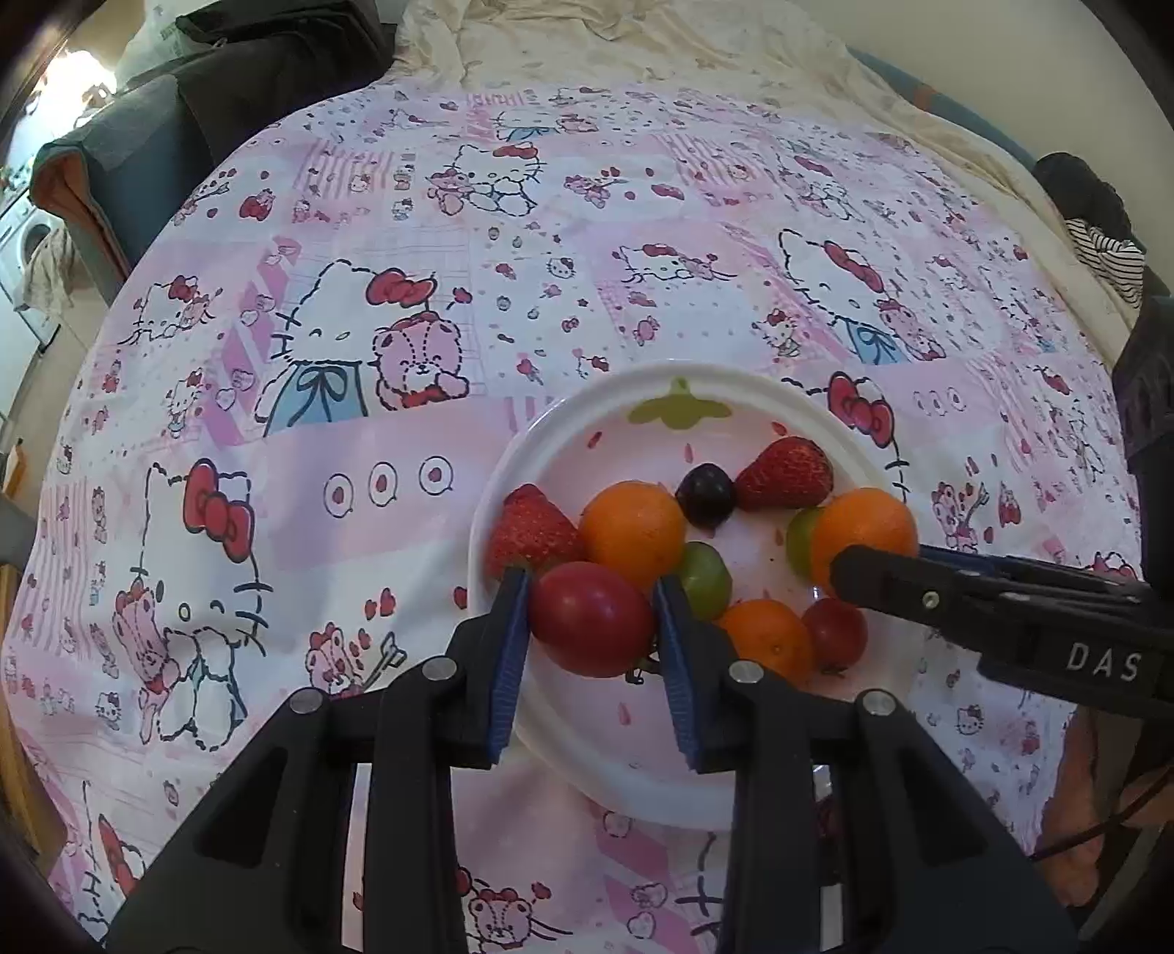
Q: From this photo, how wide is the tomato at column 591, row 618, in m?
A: 0.032 meters.
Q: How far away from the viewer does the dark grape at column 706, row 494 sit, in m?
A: 0.189 meters.
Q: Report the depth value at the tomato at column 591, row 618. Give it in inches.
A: 4.1 inches.
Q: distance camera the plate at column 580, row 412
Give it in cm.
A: 19.3 centimeters.
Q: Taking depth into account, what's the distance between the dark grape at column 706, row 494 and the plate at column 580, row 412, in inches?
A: 2.5 inches.
